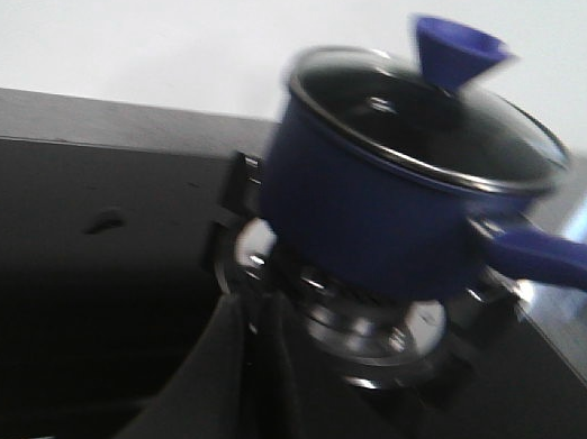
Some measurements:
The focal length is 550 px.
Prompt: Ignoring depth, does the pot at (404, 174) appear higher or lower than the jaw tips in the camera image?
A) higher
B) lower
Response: A

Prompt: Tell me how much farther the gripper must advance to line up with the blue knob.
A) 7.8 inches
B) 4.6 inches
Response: A

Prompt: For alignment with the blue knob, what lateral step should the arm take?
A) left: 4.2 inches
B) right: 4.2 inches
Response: B

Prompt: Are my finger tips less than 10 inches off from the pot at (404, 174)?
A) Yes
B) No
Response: A

